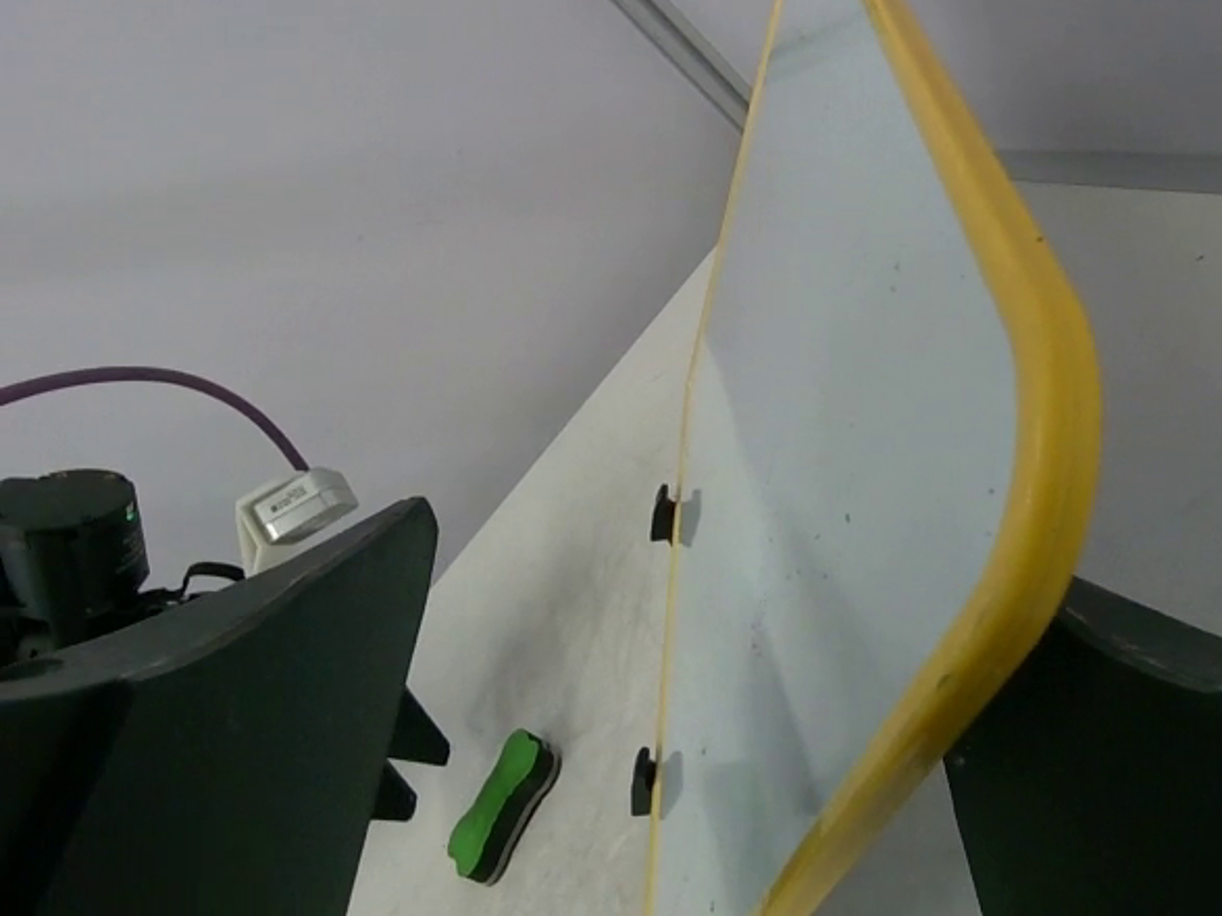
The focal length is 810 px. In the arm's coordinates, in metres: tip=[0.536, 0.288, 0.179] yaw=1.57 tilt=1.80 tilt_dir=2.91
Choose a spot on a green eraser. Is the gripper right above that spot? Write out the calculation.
Green eraser: pixel (484, 842)
Spot straight below the gripper: (781, 616)
Error right in the picture ≈ -0.279 m
Error up in the picture ≈ 0.118 m (measured in the arm's xy plane; from this camera angle, the point appears below the landing spot)
Picture right, in the arm's axes = (cos(yaw), sin(yaw)) = (cos(1.57), sin(1.57)) = (0.001, 1.000)
Picture up, in the arm's axes = (-sin(yaw), cos(yaw)) = (-1.000, 0.001)
Move = error right × picture right + error up × picture up = -0.279 × (0.001, 1.000) + 0.118 × (-1.000, 0.001) = (-0.118, -0.279) m
Target = tip + move = (0.536, 0.288) + (-0.118, -0.279) = (0.418, 0.009) m
Length of the move = √((-0.118)² + (-0.279)²) = 0.303 m
Lined up (within 0.02 m)? 0.303 ≥ 0.02, so no
